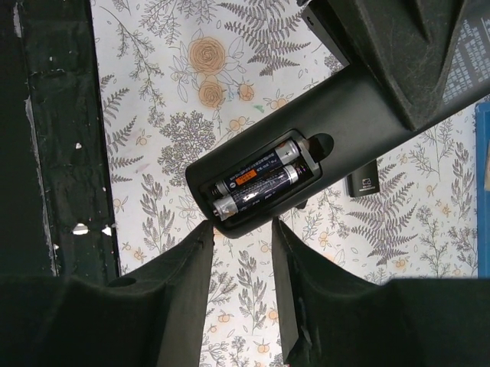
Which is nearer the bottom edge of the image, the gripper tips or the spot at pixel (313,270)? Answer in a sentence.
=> The spot at pixel (313,270) is nearer the bottom of the image than the gripper tips.
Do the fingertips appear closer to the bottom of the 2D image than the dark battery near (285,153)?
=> Yes.
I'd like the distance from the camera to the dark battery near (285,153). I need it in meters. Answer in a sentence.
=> The dark battery near (285,153) lies at roughly 0.138 meters from the camera.
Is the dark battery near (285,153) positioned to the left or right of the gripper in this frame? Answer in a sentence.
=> For alignment with the dark battery near (285,153), the direction of travel is right.
